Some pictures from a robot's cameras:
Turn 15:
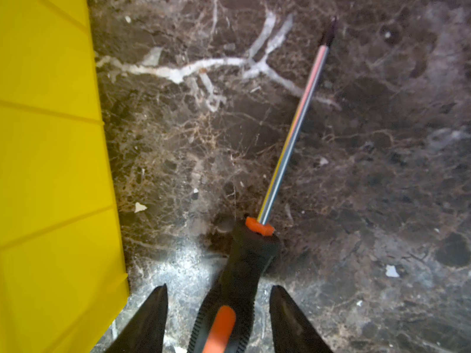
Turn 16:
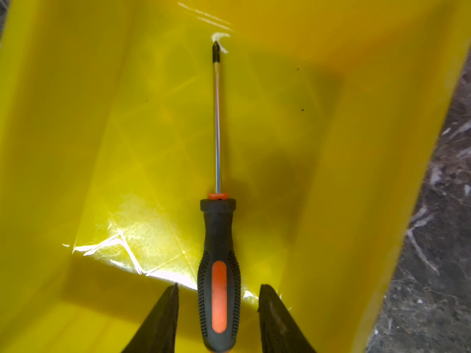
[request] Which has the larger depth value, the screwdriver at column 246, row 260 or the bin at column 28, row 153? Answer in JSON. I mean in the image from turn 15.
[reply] {"value": "screwdriver"}
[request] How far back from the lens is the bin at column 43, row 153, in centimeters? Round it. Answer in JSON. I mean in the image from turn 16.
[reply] {"value_cm": 8}
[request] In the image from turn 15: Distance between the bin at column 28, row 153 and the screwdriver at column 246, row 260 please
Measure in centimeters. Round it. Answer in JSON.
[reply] {"value_cm": 10}
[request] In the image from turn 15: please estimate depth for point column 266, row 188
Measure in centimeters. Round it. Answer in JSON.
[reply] {"value_cm": 11}
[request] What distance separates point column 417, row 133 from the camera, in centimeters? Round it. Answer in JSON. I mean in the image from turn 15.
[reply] {"value_cm": 10}
